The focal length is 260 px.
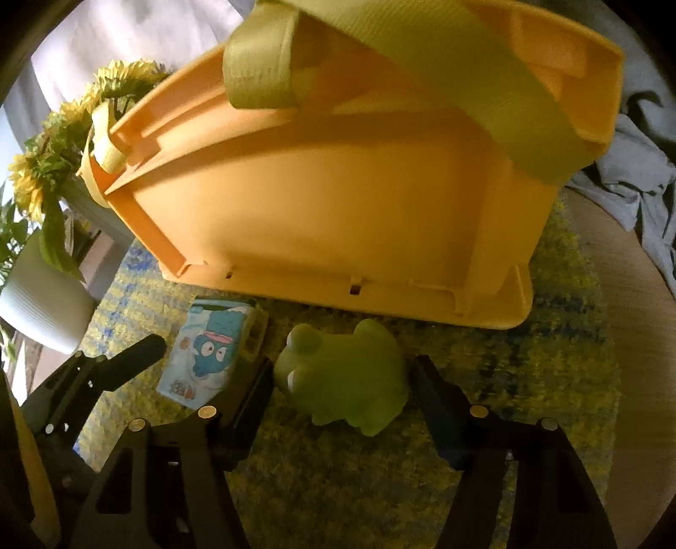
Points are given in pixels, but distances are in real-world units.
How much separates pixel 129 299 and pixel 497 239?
1.057ft

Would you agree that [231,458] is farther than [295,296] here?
No

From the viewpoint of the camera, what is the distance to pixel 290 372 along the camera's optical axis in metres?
0.096

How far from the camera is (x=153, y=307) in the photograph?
7.85 inches

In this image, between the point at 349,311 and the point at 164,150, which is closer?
the point at 164,150

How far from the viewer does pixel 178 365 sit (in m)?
0.123

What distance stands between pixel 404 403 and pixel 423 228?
76 mm

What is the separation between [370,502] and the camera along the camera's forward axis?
3.59 inches

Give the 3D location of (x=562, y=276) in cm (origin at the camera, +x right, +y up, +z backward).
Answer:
(14.7, 0.9, -12.7)

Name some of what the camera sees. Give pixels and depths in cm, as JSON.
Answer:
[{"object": "soft frog toy", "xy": [344, 376], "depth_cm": 9.6}]

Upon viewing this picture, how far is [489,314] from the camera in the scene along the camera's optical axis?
115 millimetres

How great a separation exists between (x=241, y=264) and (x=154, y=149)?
9.8cm

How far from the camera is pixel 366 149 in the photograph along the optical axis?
0.242ft

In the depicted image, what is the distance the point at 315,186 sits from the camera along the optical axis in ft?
0.309

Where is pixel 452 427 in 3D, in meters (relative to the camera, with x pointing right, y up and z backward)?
(0.035, -0.043, -0.068)

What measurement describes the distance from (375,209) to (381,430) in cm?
9.8

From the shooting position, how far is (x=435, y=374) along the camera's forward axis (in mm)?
95

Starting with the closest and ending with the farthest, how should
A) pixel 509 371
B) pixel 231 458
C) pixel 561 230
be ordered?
pixel 231 458
pixel 509 371
pixel 561 230
